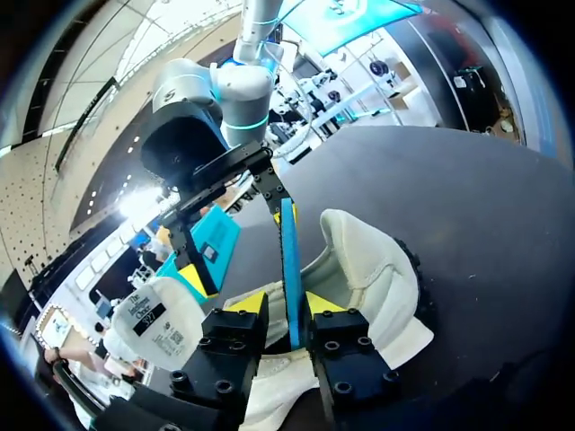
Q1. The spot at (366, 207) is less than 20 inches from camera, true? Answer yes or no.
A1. yes

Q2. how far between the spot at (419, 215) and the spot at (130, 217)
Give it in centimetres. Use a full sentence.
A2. The real-world distance between the spot at (419, 215) and the spot at (130, 217) is approximately 700.1 centimetres.

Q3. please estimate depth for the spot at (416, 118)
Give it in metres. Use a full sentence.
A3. The spot at (416, 118) appears at a camera distance of 1.342 metres.

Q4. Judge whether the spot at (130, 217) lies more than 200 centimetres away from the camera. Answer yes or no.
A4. yes

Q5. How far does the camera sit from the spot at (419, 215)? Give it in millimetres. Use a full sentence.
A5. The spot at (419, 215) has a depth from the camera of 195 millimetres.

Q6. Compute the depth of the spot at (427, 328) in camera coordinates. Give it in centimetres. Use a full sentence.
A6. The spot at (427, 328) appears at a camera distance of 10.4 centimetres.

